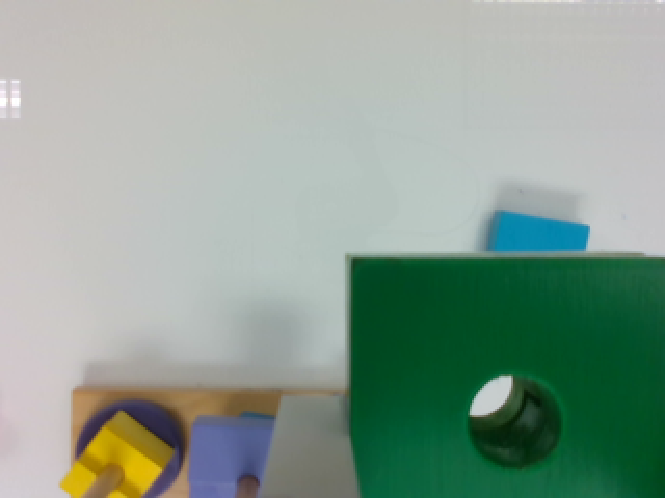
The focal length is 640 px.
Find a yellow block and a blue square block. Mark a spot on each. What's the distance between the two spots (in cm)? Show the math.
Yellow block: pixel (123, 443), depth ≈ 43.9 cm
Blue square block: pixel (518, 233), depth ≈ 49.1 cm
Gap across the image ≈ 32.0 cm
Depth gap = 49.1 - 43.9 = 5.2 cm
Total distance = √(gap across the image² + depth gap²) = √(32.0² + 5.2²) = 32.4 cm
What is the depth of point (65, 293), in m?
0.505
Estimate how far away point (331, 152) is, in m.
0.507
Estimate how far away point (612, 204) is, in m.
0.516
